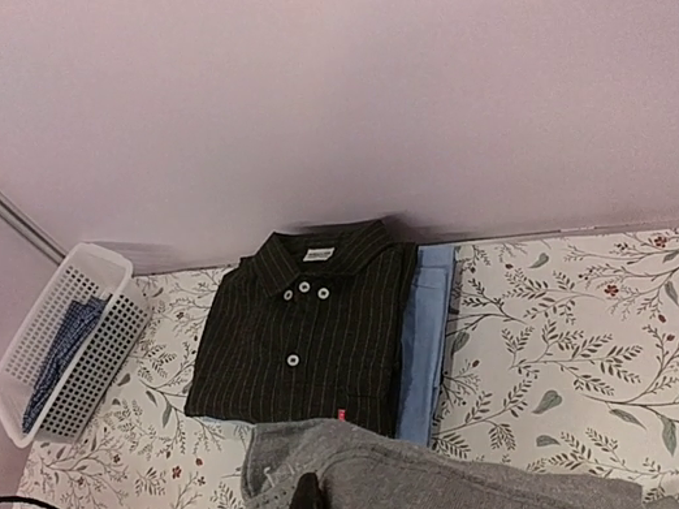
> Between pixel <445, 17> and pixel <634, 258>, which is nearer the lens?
pixel <445, 17>
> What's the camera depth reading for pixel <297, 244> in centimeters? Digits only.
53.4
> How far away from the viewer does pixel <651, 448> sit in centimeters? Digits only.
31.0
